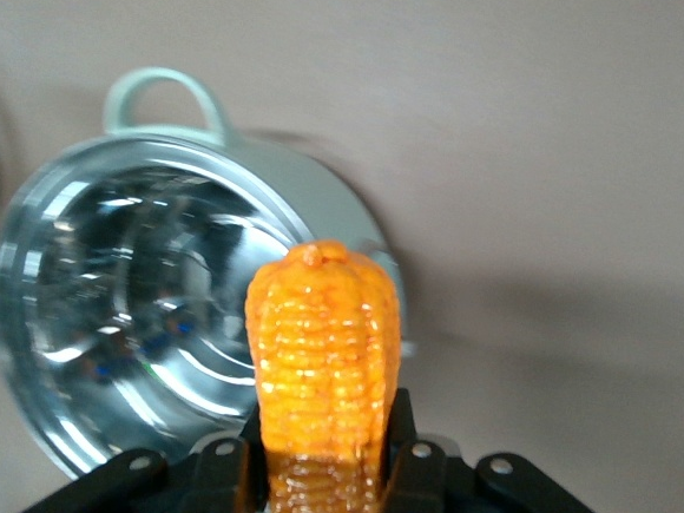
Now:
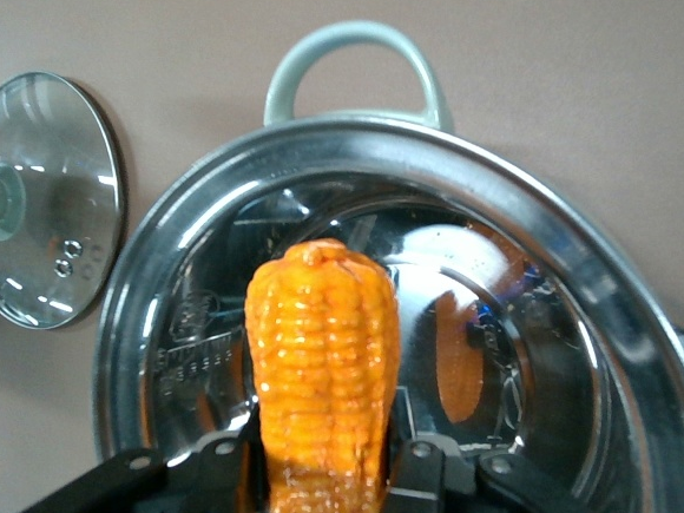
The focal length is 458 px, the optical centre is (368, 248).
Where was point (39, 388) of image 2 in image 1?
out of view
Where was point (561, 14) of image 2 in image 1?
[341, 37]
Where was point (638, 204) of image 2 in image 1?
[389, 179]
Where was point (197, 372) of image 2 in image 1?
[69, 302]
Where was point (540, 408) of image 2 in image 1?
hidden
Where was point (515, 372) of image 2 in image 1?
hidden
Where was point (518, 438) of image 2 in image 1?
hidden
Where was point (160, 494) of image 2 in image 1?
on the gripper
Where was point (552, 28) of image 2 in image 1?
[335, 47]
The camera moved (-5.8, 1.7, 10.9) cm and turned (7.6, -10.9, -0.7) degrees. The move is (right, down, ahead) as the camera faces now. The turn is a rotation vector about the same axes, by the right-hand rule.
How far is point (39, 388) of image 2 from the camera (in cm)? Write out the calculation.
Match in image 1: out of view, so can't triangulate
Estimated depth ~ 44.8 cm
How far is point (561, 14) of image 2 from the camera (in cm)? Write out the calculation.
Match in image 1: (341, 37)
Lens distortion: small
Corrected for the turn = (341, 37) rotated by (-7.6, 10.9, 0.7) degrees = (430, 106)
Parallax in x = 430 - 561 = -131 px
Pixels from centre = 430 - 368 = 62 px
Depth = (focal length * move right - pixels from centre * move ahead) / parallax = (458 * (-5.8) - 62 * 10.9) / (-131) = (-2656.4 - 675.8) / (-131) = -3332.2 / (-131) = 25.4 cm
